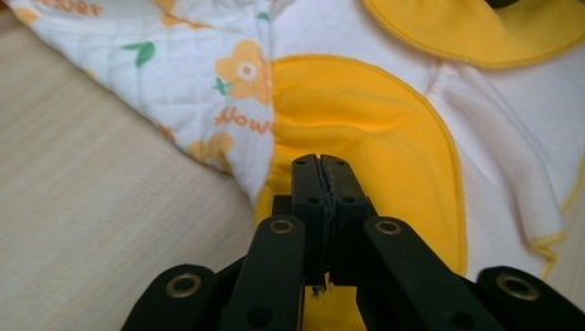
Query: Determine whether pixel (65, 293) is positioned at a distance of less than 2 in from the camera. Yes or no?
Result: No
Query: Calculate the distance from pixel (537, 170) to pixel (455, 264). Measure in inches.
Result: About 2.9 in
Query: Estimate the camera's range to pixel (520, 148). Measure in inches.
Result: About 4.8 in
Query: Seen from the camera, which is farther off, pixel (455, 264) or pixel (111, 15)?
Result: Pixel (111, 15)
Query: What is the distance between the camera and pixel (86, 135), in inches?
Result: About 4.7 in
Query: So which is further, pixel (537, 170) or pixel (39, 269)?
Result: Pixel (537, 170)
